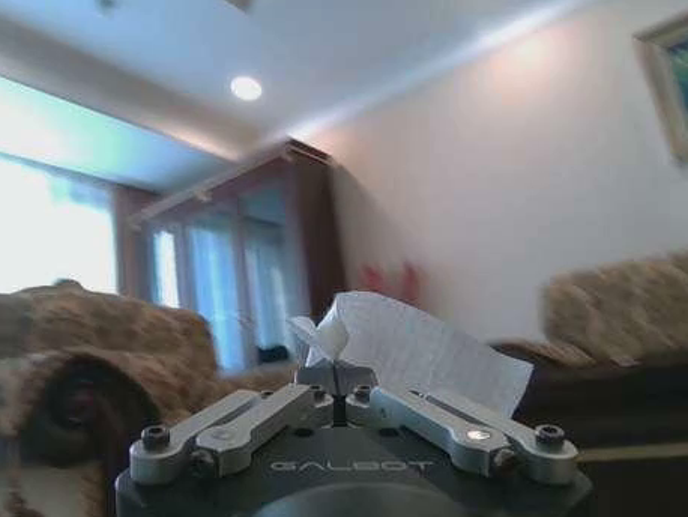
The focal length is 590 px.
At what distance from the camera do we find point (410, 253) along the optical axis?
3444mm

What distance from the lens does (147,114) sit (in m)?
3.618

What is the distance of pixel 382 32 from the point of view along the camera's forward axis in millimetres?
3395

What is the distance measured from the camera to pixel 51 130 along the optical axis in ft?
11.368

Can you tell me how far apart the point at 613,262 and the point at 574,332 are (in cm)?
47.8

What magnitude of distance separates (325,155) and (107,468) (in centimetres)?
291.8

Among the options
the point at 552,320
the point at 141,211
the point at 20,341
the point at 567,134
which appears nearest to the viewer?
the point at 20,341

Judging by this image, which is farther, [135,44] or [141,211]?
[141,211]

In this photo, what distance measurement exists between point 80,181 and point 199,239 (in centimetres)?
102.5

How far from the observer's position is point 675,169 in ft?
8.950

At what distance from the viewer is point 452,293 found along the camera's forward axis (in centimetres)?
325.8

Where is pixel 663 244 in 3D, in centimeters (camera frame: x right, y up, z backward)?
(142.1, 6.5, -271.4)

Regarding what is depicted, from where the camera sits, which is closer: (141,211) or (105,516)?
(105,516)

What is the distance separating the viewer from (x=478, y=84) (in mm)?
3347

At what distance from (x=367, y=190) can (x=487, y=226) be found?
2.719ft

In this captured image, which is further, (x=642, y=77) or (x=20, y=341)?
(x=642, y=77)

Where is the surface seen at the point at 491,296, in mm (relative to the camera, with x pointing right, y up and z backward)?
(764, -198, -3128)

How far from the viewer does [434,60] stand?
3532 mm

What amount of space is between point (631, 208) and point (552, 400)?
234.6cm

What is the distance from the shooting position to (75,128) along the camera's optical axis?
3.478 meters

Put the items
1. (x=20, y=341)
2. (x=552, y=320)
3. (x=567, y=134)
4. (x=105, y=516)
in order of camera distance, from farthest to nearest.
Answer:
1. (x=567, y=134)
2. (x=552, y=320)
3. (x=20, y=341)
4. (x=105, y=516)

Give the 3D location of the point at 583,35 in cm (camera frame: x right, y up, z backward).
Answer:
(121.9, 114.1, -304.3)

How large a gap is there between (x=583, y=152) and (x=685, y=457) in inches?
99.51
